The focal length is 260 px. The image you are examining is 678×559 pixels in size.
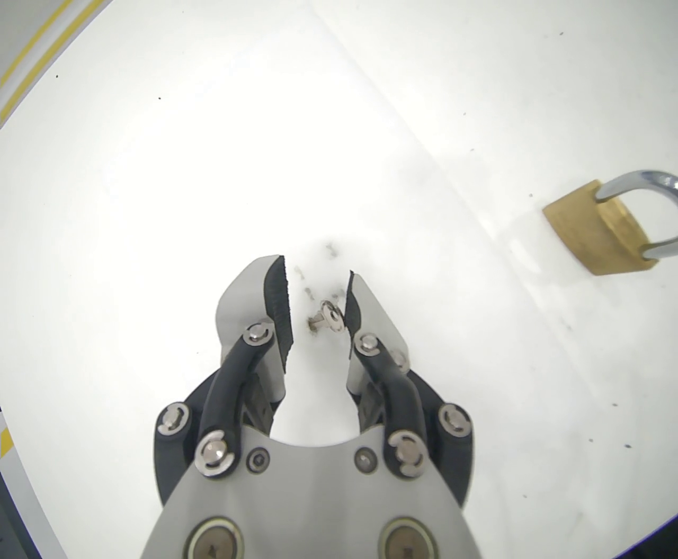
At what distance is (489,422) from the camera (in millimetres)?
129

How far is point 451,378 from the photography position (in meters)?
0.134

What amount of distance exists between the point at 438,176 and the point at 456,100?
0.047 m

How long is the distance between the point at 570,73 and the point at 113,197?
0.315 metres

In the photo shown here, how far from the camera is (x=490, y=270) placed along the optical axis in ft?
0.437

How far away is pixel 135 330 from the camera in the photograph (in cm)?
17.4

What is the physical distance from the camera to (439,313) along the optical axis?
0.448 ft

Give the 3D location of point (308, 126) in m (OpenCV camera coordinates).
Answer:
(-0.008, -0.099, 0.159)

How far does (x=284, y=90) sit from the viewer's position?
6.47 inches

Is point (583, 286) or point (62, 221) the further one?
point (62, 221)

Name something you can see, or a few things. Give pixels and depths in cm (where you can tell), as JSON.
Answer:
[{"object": "small silver key", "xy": [331, 317]}, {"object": "brass padlock", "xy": [596, 236], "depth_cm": 10.6}]

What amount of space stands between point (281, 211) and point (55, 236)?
0.201m

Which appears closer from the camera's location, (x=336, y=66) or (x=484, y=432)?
(x=484, y=432)

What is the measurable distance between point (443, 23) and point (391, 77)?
0.163 feet

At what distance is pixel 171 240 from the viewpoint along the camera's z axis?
0.173m

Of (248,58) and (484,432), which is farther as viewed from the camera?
(248,58)

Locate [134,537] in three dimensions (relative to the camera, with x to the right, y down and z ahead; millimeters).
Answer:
(-137, 187, 164)

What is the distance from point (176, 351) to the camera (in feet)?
0.545
